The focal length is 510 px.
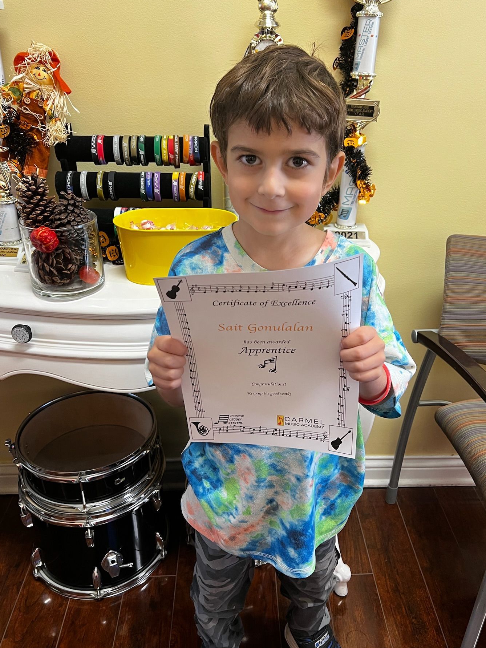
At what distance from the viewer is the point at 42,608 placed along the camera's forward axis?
1296mm

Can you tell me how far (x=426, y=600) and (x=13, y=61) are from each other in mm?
1638

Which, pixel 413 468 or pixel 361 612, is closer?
pixel 361 612

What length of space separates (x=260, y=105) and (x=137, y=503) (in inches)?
38.8

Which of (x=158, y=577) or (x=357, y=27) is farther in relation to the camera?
(x=158, y=577)

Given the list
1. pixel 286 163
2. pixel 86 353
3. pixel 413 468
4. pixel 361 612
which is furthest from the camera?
pixel 413 468

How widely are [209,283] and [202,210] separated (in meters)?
0.55

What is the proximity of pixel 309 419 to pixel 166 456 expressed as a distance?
975 mm

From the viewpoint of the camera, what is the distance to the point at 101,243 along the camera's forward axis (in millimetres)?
1224

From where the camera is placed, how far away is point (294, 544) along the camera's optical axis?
2.83 ft

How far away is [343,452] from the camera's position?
753mm

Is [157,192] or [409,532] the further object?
[409,532]

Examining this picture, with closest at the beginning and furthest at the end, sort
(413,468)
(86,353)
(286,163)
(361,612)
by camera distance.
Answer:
(286,163) < (86,353) < (361,612) < (413,468)

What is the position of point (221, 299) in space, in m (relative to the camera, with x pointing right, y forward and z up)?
(-0.03, 0.67, 0.03)

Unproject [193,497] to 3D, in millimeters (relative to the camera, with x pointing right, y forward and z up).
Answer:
(-90, 930, -315)

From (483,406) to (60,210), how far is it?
3.55 feet

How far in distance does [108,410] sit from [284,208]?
0.98 m

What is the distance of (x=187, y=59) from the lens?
1.17 meters

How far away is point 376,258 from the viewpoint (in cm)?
121

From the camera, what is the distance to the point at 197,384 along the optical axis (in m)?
0.75

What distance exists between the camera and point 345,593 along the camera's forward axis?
1.32 m

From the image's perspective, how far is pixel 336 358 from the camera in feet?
2.31

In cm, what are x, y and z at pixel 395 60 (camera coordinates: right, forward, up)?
(35, 117, 60)
